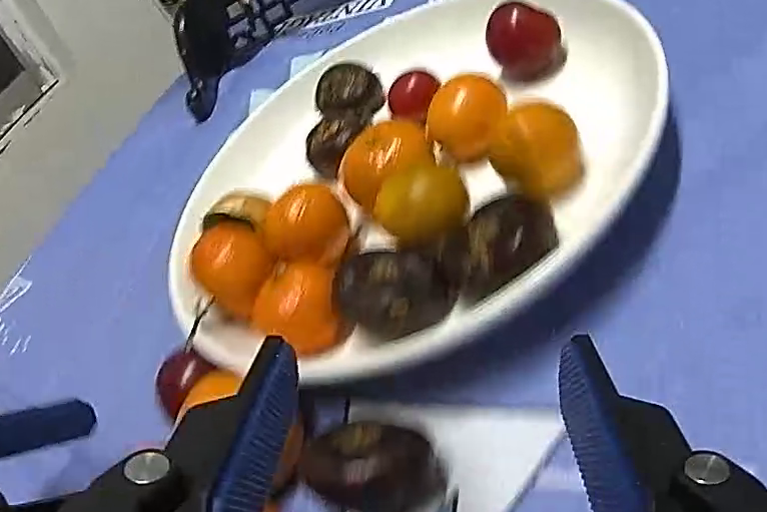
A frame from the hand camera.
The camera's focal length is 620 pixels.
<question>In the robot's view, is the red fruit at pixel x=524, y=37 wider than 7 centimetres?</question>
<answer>No.</answer>
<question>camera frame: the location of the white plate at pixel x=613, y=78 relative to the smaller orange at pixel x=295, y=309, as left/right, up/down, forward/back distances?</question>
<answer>Right: 13.5 centimetres, up: 9.6 centimetres, forward: 4.5 centimetres.</answer>
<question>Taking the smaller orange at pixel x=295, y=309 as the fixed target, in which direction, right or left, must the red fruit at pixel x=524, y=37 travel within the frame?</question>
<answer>Left.</answer>
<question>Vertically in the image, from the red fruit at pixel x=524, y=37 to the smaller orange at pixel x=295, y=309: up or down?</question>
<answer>Down.</answer>
